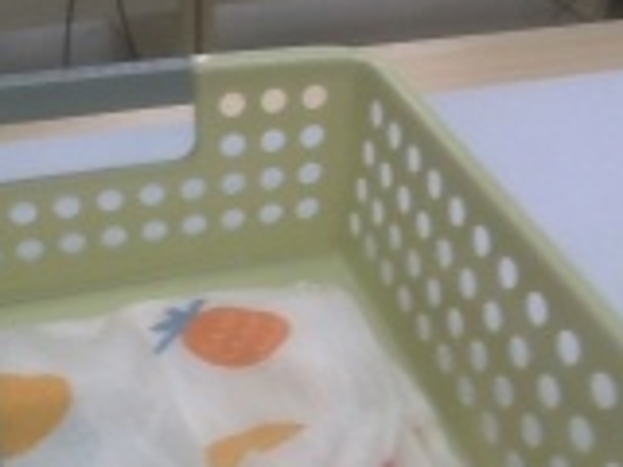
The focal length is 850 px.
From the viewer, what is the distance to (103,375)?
24.6 cm

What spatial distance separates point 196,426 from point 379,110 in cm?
12.5

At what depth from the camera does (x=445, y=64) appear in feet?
1.760

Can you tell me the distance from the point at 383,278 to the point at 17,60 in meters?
1.582

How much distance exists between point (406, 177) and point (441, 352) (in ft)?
0.191

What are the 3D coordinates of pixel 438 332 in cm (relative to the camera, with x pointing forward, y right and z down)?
(27.1, 4.0, 3.2)

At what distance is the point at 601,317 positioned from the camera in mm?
200

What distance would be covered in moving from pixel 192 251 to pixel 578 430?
0.163m

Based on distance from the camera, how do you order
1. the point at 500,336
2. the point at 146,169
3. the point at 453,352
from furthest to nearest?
the point at 146,169, the point at 453,352, the point at 500,336

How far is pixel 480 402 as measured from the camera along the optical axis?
24.9cm

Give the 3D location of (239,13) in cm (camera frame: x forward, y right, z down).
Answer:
(172.0, -14.5, -43.3)

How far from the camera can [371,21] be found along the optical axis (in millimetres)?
1896

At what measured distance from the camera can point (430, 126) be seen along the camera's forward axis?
0.266 m

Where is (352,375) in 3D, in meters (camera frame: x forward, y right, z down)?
(0.256, 0.012, 0.044)

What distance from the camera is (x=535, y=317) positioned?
0.731 feet

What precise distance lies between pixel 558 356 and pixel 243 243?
0.146 metres

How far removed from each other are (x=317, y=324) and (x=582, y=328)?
0.094m

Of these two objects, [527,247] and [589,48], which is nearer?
[527,247]

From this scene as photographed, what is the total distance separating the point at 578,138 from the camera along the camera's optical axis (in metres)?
0.438

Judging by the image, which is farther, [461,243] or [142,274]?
[142,274]

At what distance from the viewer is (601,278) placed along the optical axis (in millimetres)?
350

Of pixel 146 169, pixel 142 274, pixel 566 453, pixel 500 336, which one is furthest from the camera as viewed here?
pixel 142 274

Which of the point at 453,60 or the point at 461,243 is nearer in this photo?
the point at 461,243
